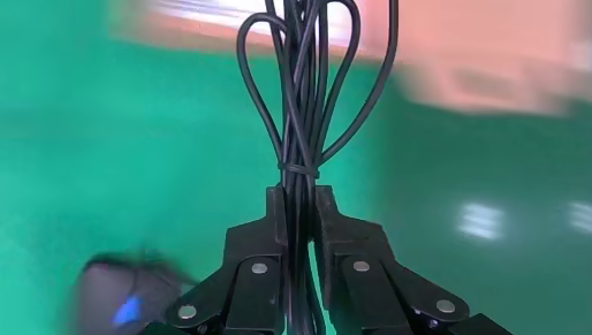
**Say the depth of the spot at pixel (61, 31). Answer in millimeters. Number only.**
294

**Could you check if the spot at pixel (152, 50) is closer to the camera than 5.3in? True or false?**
false

